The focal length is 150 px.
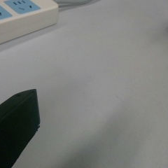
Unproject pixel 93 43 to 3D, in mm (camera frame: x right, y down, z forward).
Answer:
(15, -66, 242)

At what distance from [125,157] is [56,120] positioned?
0.076 metres

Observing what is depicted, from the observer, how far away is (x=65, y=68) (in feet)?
0.644

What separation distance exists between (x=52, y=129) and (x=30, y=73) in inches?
2.88

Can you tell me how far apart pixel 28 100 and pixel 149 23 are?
34.1 centimetres

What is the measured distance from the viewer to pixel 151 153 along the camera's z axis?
149mm

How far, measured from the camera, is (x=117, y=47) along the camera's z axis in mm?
248

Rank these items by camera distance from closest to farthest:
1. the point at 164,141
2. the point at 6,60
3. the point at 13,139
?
the point at 13,139 → the point at 164,141 → the point at 6,60

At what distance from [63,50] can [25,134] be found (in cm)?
15.6

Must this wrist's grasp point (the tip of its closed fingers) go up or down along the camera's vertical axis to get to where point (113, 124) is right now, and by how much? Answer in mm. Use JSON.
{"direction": "down", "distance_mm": 37}

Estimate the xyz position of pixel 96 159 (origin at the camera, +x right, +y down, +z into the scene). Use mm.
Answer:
(12, 69, 137)

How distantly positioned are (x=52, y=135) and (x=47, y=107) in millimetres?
30

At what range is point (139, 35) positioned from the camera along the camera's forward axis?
0.946 feet

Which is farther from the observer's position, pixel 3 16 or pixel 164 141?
pixel 3 16

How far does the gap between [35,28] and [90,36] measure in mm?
86

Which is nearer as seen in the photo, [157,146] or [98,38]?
[157,146]

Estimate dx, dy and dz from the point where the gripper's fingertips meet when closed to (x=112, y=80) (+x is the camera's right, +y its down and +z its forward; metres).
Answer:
(0.017, -0.011, 0.089)

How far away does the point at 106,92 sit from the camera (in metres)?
0.186

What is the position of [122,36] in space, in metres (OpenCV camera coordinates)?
(0.071, -0.089, 0.274)

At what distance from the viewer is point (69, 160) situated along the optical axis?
0.434ft

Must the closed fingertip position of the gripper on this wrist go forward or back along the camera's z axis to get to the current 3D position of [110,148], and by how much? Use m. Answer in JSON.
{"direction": "forward", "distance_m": 0.034}

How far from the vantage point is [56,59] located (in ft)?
0.664

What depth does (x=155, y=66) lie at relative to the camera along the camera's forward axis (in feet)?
0.788

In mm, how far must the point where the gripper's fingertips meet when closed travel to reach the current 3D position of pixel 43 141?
77

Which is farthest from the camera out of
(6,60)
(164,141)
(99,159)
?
(6,60)

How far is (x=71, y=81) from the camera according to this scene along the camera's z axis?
185 millimetres
